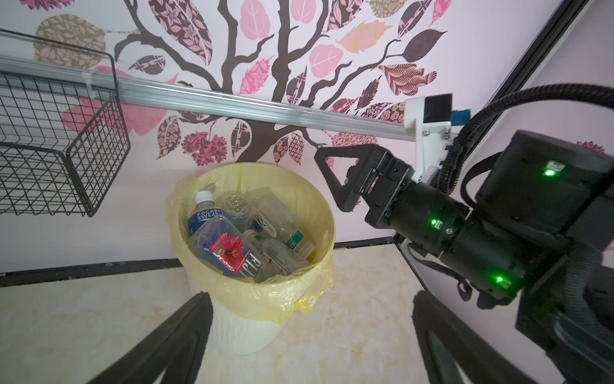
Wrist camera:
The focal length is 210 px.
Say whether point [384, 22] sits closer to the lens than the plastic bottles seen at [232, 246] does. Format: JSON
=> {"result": false}
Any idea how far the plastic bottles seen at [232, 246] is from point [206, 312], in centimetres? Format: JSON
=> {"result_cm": 25.9}
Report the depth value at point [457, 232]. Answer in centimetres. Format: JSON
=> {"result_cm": 18.7}
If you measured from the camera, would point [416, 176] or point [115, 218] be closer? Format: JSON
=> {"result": "point [416, 176]"}
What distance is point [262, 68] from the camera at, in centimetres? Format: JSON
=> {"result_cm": 38.3}
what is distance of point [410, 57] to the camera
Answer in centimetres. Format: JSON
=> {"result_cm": 45.3}
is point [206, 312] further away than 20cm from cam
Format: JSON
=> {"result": false}
